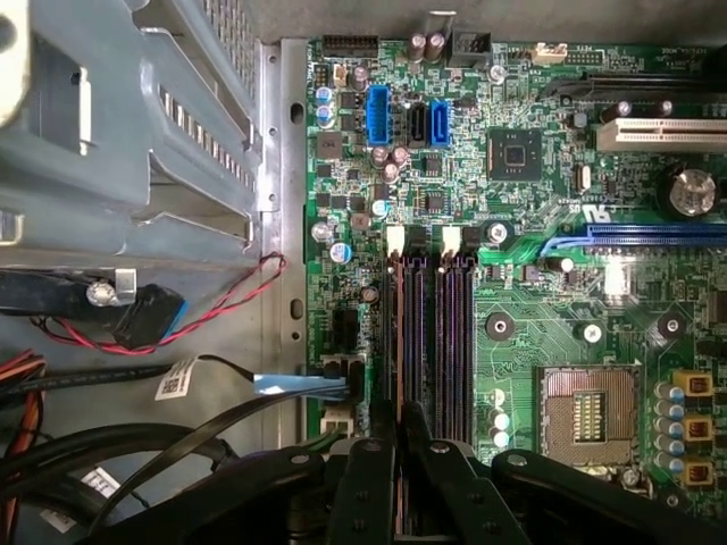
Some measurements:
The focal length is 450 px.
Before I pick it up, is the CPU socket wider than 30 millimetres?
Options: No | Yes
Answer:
Yes
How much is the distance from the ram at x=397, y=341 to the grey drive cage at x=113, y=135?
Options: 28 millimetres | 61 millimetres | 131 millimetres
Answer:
131 millimetres
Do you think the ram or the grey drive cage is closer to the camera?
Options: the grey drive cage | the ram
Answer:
the grey drive cage
